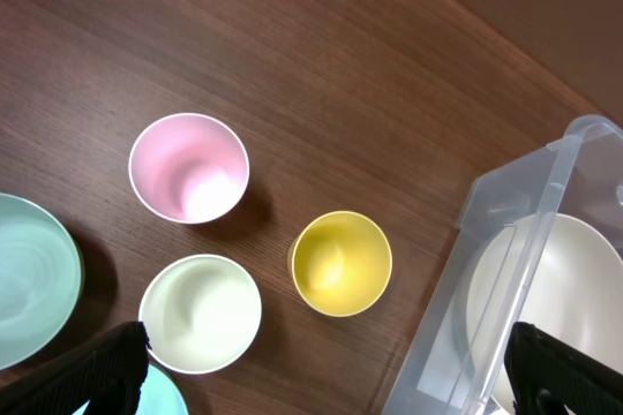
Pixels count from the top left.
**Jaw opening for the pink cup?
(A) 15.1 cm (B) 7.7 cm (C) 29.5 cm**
B

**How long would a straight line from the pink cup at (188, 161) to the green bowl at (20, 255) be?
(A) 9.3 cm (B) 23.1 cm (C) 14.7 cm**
C

